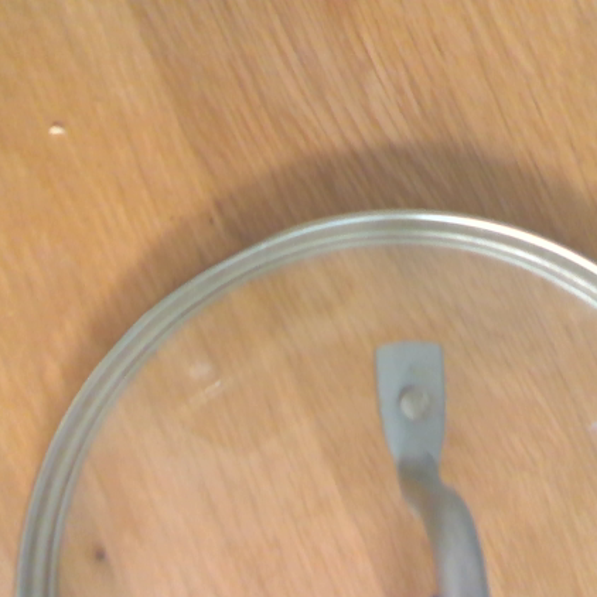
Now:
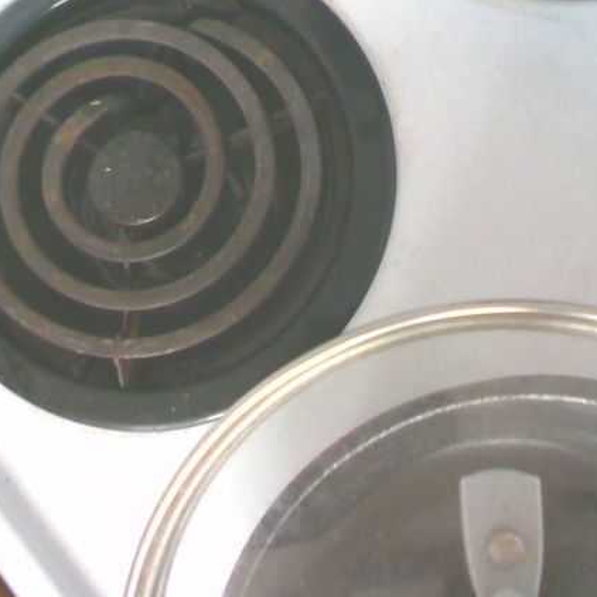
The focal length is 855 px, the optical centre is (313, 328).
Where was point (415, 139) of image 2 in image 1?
out of view
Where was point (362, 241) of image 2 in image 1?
out of view
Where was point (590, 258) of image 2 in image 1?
out of view
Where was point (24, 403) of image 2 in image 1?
out of view
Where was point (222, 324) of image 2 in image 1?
out of view
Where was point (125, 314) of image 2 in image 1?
out of view
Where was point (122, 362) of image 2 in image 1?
out of view
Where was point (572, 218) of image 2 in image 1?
out of view
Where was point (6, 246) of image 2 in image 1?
out of view
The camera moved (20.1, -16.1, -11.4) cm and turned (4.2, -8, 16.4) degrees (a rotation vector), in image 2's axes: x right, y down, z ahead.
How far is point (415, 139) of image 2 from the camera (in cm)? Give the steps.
Match in image 1: out of view, so can't triangulate
Estimated depth ≈ 31.4 cm
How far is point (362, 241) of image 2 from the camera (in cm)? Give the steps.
Match in image 1: out of view, so can't triangulate
Estimated depth ≈ 30.8 cm
